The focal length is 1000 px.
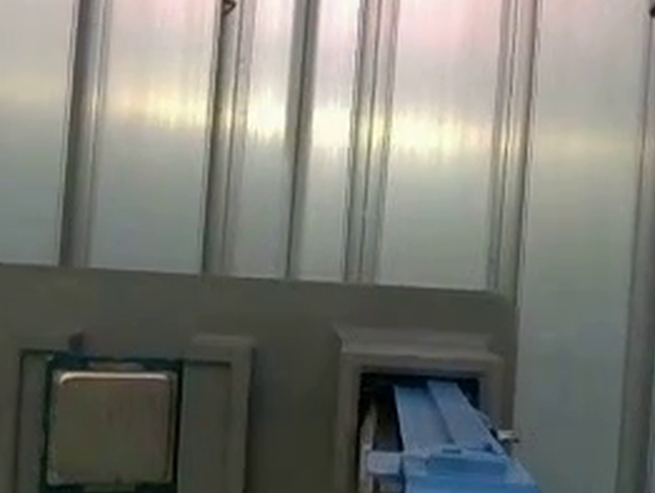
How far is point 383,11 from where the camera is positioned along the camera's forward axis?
28.2cm

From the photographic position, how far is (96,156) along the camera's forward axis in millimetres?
280

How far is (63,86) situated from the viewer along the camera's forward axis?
282 millimetres

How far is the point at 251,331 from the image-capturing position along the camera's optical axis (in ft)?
0.882

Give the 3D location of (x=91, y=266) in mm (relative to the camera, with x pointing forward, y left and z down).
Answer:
(277, 65, 5)

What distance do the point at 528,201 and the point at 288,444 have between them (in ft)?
0.308

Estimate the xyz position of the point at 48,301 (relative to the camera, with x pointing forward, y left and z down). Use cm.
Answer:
(27.2, 7.5, 1.5)

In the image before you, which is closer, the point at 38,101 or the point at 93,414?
the point at 93,414

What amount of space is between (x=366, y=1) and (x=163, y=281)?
9.7 centimetres

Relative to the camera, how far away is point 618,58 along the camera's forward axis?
0.275 metres

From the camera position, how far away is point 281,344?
0.268 meters

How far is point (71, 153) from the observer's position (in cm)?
28.2

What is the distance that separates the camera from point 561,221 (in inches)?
10.83

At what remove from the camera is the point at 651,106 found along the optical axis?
0.915 ft

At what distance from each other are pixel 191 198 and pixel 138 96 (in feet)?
0.107

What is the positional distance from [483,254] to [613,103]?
0.184 ft

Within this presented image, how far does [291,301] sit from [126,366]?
0.047 meters

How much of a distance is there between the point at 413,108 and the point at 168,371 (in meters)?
0.098

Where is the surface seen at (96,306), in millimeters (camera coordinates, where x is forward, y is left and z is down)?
(271, 62, 16)
